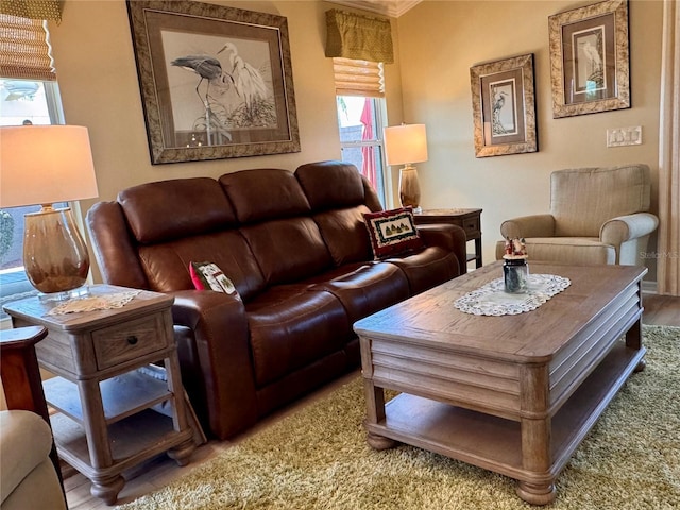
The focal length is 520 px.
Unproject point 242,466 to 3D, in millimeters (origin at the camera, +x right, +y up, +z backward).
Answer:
(-360, -784, -1911)

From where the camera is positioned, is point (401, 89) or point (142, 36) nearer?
point (142, 36)

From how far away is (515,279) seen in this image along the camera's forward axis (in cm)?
208

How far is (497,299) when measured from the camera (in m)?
2.03

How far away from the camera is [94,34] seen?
8.98 feet

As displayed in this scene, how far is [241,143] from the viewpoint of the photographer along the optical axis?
3441 mm

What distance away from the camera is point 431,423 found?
1857 millimetres

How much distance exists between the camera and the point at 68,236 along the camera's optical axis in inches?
79.2

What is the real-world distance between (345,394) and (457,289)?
72 cm

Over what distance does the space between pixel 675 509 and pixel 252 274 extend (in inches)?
82.2

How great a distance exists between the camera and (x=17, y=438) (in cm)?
125

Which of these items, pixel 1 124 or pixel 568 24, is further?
pixel 568 24

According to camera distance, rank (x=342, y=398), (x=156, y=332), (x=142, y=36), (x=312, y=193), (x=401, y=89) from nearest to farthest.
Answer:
(x=156, y=332)
(x=342, y=398)
(x=142, y=36)
(x=312, y=193)
(x=401, y=89)

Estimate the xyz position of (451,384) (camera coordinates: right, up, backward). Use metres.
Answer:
(0.36, -0.42, -1.68)

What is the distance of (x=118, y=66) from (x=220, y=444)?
2.09 meters

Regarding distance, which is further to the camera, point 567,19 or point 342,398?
point 567,19

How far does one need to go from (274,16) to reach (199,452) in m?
2.90

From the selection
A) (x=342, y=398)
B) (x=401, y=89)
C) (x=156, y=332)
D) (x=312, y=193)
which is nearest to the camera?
(x=156, y=332)

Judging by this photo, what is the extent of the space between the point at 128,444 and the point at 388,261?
1.72 metres

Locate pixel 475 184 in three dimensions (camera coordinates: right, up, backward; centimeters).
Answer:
(117, 61, -446)

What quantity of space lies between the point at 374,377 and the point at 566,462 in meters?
0.67

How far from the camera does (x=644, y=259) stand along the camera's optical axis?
3590 millimetres

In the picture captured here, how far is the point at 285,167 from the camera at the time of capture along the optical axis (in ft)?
12.3
